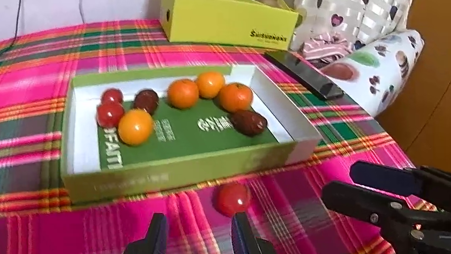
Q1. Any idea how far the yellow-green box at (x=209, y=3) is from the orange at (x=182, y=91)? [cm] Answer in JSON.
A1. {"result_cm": 24}

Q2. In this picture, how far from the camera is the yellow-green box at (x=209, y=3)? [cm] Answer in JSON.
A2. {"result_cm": 39}

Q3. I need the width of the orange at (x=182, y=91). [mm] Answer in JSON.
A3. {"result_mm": 35}

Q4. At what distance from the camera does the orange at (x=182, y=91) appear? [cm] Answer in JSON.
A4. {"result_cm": 27}

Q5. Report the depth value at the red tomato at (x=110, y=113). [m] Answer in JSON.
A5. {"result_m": 0.24}

